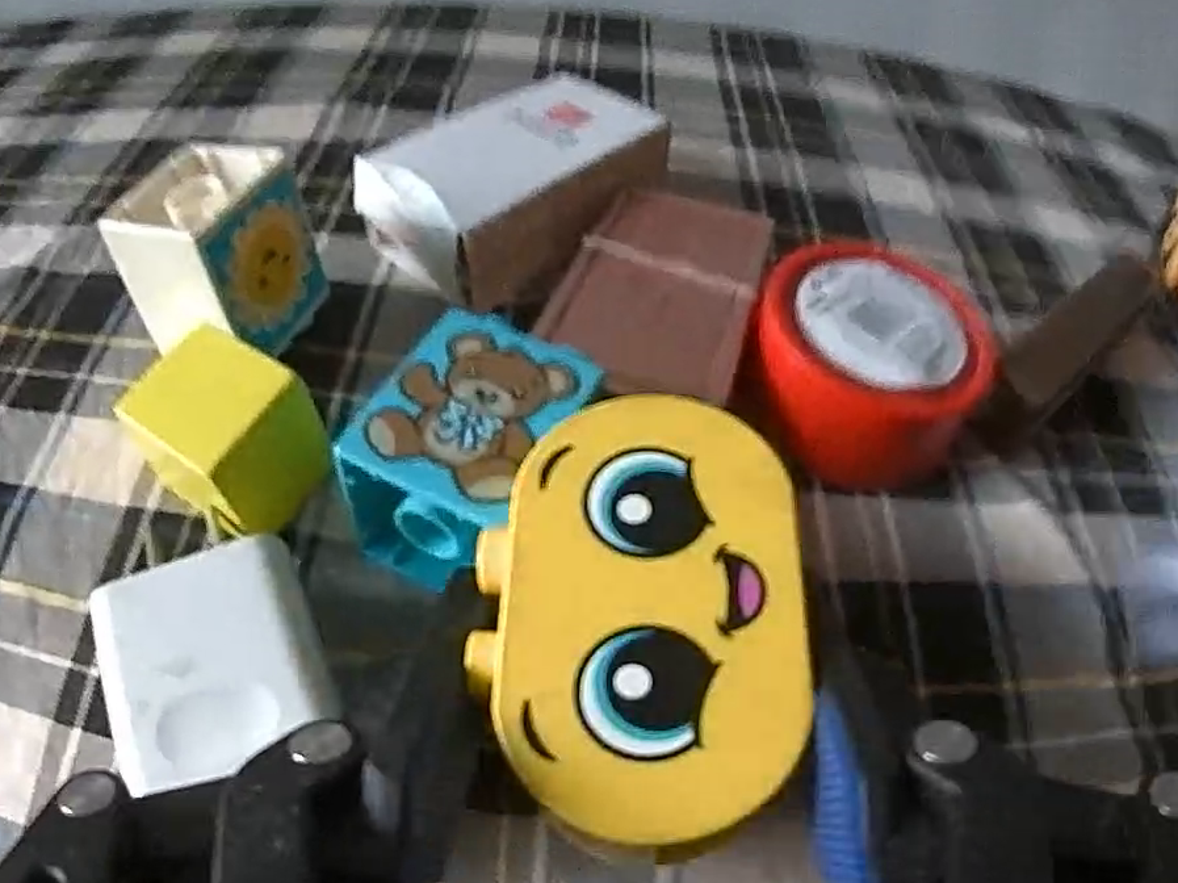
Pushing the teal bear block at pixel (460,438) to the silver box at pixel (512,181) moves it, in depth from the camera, farther
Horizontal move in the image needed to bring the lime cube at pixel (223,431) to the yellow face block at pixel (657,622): right.
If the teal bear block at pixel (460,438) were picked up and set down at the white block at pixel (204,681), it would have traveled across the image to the left.
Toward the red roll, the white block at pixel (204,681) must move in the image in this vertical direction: up.
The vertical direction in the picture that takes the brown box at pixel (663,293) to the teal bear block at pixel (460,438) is down.
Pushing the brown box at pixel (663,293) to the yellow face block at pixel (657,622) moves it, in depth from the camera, closer
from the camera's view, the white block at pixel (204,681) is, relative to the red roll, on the left.
